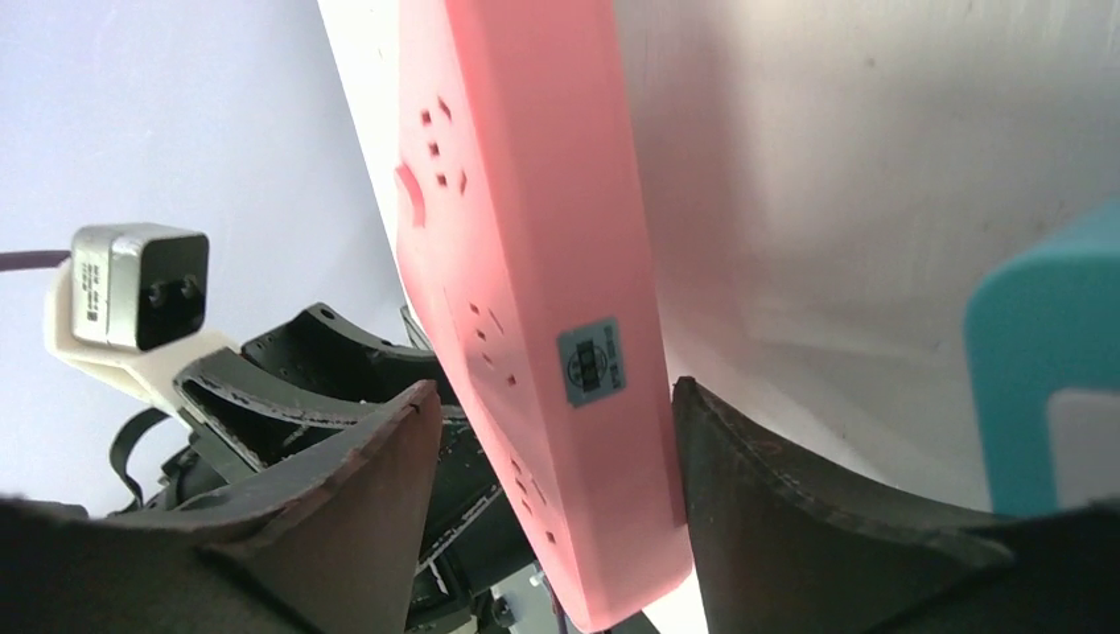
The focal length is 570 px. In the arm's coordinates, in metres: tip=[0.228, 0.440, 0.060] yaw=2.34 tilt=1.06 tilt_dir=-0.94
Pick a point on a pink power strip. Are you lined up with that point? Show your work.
Pink power strip: pixel (523, 241)
Spot straight below the gripper: (691, 323)
Offset right in the image ≈ 0.008 m (as if seen from straight overhead; perspective puts the point's pixel left of the landing spot)
Offset up in the image ≈ 0.056 m
Image right, in the arm's axes = (cos(yaw), sin(yaw)) = (cos(2.34), sin(2.34)) = (-0.696, 0.718)
Image up, in the arm's axes = (-sin(yaw), cos(yaw)) = (-0.718, -0.696)
Move = offset right × image right + offset up × image up = 0.008 × (-0.696, 0.718) + 0.056 × (-0.718, -0.696) = (-0.046, -0.033) m
New position = tip + move = (0.228, 0.440) + (-0.046, -0.033) = (0.182, 0.407) m
Distance to move = √((-0.046)² + (-0.033)²) = 0.057 m
Lined up (within 0.02 m)? 0.057 ≥ 0.02, so no
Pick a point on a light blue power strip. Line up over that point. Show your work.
Light blue power strip: pixel (1044, 307)
Spot straight below the gripper: (691, 323)
Offset right in the image ≈ 0.072 m
Offset up in the image ≈ 0.077 m
Image right, in the arm's axes = (cos(yaw), sin(yaw)) = (cos(2.34), sin(2.34)) = (-0.696, 0.718)
Image up, in the arm's axes = (-sin(yaw), cos(yaw)) = (-0.718, -0.696)
Move = offset right × image right + offset up × image up = 0.072 × (-0.696, 0.718) + 0.077 × (-0.718, -0.696) = (-0.105, -0.002) m
New position = tip + move = (0.228, 0.440) + (-0.105, -0.002) = (0.123, 0.438) m
Distance to move = √((-0.105)² + (-0.002)²) = 0.105 m
Lined up already (within 0.02 m)? 0.105 ≥ 0.02, so no
